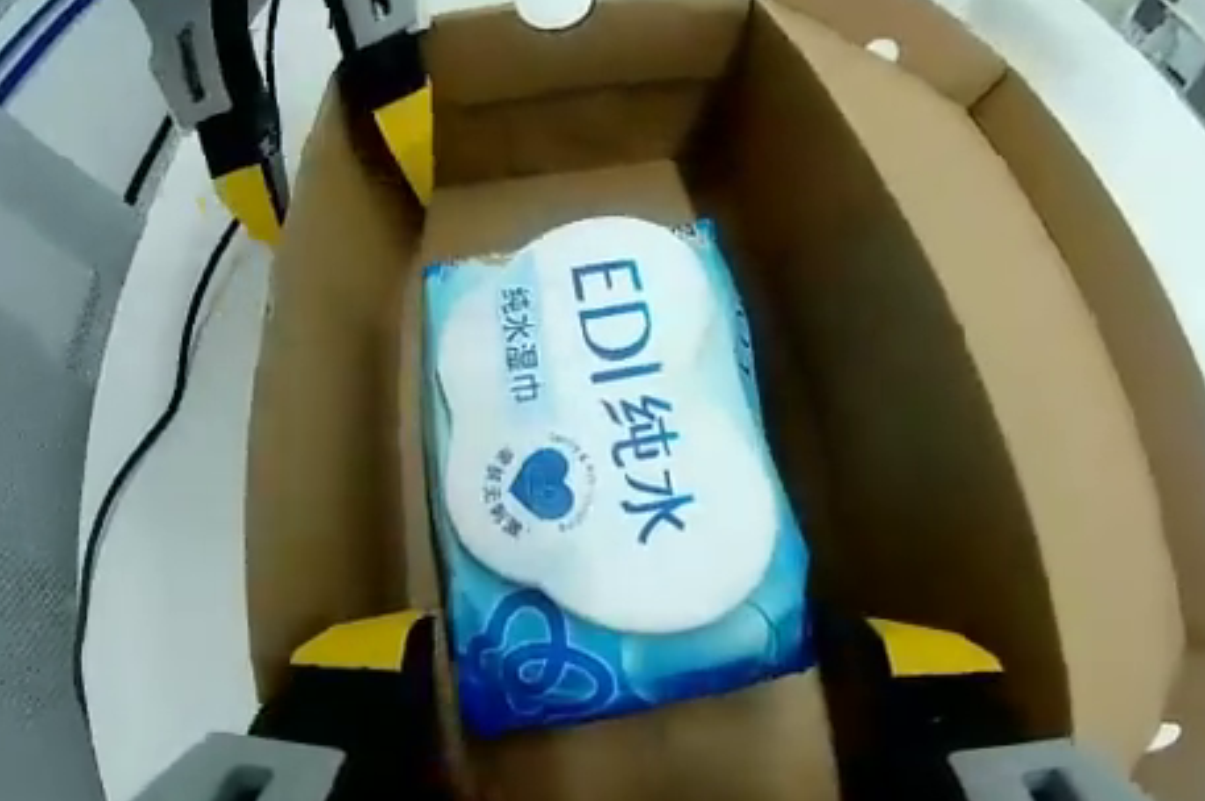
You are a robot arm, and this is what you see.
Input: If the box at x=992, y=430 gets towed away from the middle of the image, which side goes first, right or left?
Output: right
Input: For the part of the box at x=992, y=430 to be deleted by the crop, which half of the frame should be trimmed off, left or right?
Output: right
